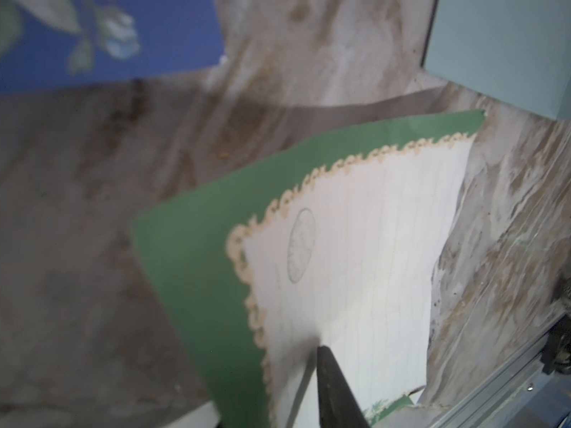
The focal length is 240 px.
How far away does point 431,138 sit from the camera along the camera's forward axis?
0.095 m

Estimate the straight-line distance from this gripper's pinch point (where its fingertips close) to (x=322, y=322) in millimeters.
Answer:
17

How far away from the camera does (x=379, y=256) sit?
100 mm

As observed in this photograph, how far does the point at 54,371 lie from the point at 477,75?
17.3cm

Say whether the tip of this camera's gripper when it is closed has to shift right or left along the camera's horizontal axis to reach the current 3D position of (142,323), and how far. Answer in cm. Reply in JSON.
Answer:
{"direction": "left", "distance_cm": 4.5}

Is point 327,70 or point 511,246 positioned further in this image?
point 511,246

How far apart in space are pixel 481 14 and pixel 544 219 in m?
0.159

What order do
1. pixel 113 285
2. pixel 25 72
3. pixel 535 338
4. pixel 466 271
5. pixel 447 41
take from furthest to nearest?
pixel 535 338 → pixel 466 271 → pixel 447 41 → pixel 113 285 → pixel 25 72

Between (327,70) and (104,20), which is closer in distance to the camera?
(104,20)

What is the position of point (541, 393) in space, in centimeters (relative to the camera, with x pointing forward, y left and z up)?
(32.1, -36.8, -24.1)

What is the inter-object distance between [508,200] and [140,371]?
19.9 centimetres

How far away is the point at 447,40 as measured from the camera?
0.088 meters

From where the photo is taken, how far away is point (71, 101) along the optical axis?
52 mm

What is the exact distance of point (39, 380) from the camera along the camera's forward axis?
0.209 ft

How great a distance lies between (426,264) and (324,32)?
108mm

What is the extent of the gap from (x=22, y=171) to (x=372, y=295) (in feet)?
0.383

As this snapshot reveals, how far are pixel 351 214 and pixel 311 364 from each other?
0.063 m

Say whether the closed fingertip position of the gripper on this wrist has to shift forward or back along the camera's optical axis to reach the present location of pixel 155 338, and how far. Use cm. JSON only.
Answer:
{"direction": "back", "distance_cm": 2.0}

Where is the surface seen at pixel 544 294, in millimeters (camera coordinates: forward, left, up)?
(217, -247, -72)

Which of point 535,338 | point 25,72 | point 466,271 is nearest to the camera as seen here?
point 25,72

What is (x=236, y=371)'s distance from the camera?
0.268 feet

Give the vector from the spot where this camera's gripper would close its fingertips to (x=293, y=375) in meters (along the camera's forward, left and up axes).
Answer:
(0.002, 0.000, -0.008)

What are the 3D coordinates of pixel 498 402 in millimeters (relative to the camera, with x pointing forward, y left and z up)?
(249, -236, -196)

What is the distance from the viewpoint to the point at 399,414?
0.158 meters

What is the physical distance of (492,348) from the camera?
0.200 meters

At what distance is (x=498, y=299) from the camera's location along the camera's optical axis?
177 mm

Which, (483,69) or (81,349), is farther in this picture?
(483,69)
